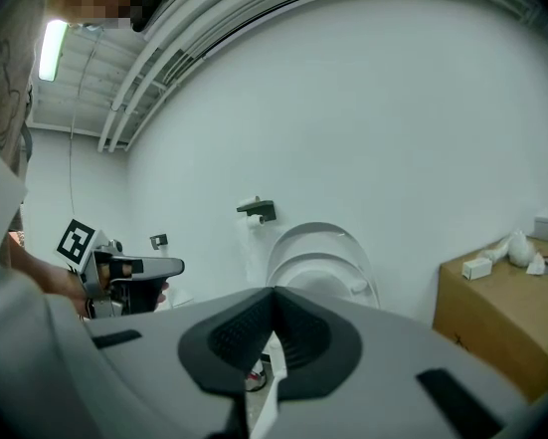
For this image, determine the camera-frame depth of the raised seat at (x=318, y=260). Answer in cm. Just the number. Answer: 39.9
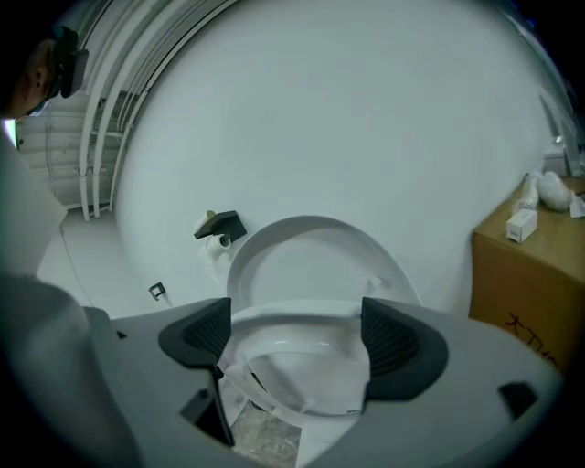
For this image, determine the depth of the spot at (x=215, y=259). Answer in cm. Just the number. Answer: 43.7
